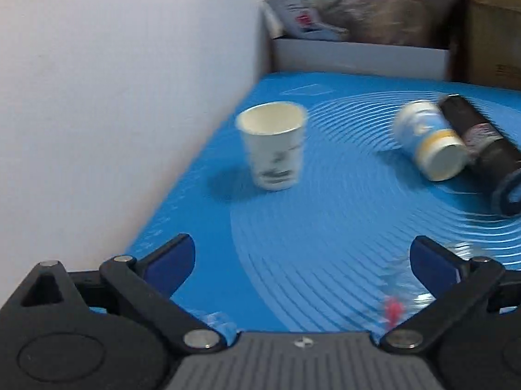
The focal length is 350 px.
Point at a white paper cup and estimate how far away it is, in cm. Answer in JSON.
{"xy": [274, 145], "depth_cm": 34.5}
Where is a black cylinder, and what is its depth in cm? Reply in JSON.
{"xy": [491, 155], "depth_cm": 32.8}
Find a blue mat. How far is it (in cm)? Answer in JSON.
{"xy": [327, 234], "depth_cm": 32.4}
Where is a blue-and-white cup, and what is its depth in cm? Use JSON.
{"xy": [431, 139], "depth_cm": 36.5}
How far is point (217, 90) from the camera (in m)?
0.525
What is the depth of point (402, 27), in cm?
67.0
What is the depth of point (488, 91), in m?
0.631
